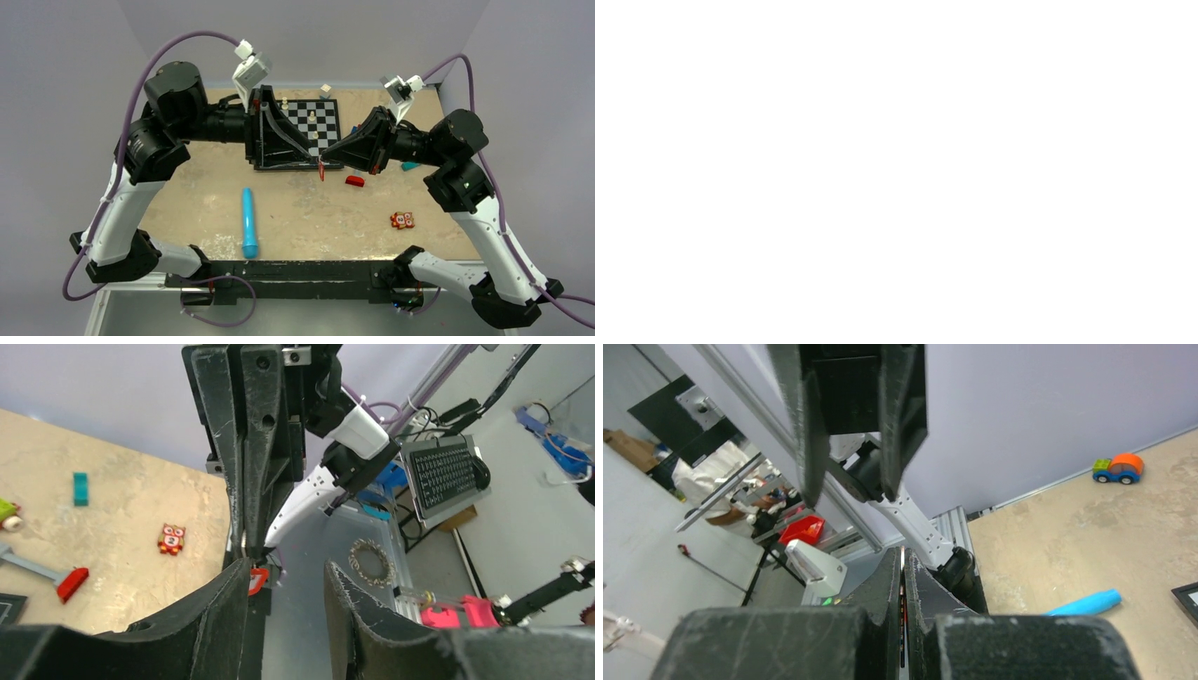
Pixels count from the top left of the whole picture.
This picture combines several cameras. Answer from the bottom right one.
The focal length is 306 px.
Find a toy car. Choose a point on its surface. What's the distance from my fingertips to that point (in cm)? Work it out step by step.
Where the fingertips would meet: at (902, 570), depth: about 14.8 cm
Toy car: at (1118, 469), depth: about 69.4 cm
Forward = object depth - fingertip depth = 69.4 - 14.8 = 54.6 cm
Right of the fingertips: about 49.2 cm
Down from the fingertips: about -13.4 cm
Total distance = sqrt(forward^2 + right^2 + down^2) = sqrt(54.6^2 + 49.2^2 + (-13.4)^2) = 74.7 cm
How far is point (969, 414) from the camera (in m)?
0.753
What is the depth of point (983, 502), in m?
0.921
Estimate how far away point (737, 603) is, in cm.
270.7
